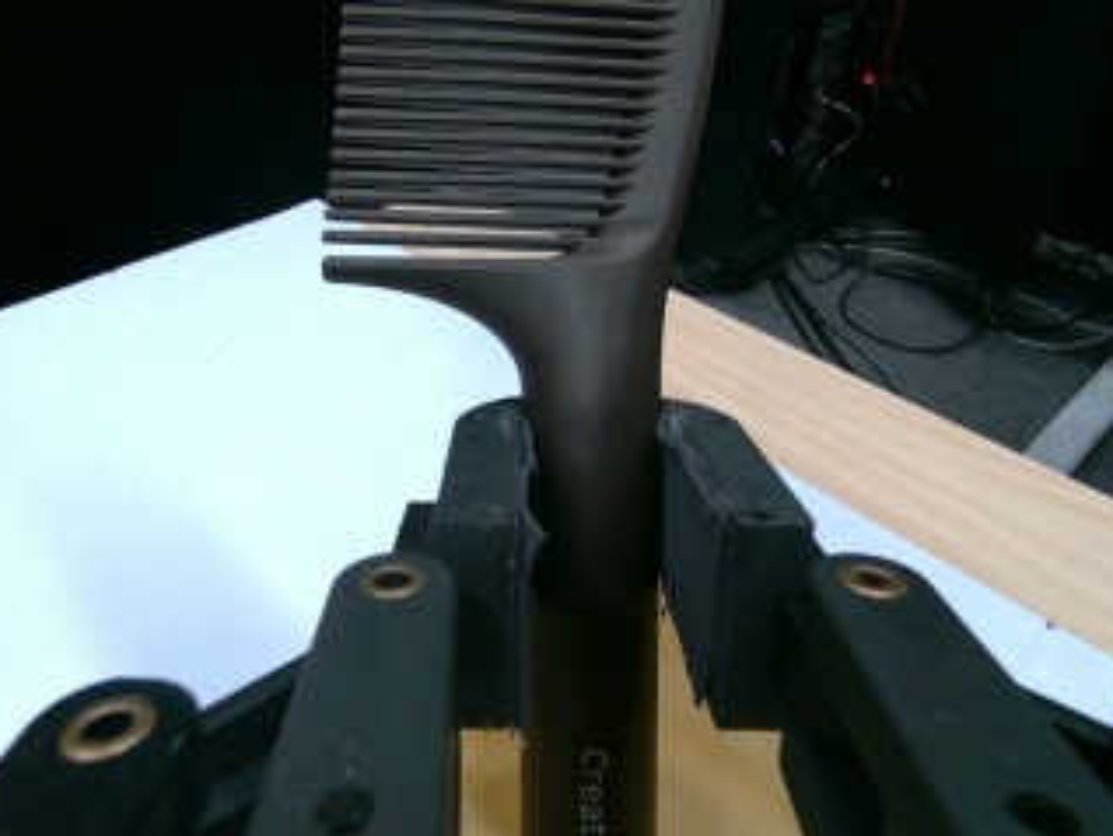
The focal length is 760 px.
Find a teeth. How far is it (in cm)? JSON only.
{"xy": [495, 92], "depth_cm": 9.1}
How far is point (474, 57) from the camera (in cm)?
9.1
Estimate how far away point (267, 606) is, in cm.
23.1
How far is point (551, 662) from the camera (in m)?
0.096
